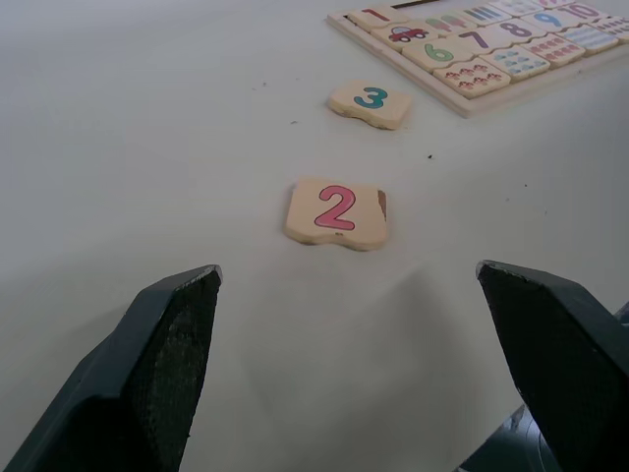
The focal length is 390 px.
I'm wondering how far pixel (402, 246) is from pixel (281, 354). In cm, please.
5.8 cm
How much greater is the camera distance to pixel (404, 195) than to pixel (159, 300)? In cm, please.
8.2 cm
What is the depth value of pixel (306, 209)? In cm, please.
14.2 cm
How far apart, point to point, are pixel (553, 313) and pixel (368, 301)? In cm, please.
5.8 cm
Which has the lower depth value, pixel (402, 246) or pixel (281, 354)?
Pixel (281, 354)
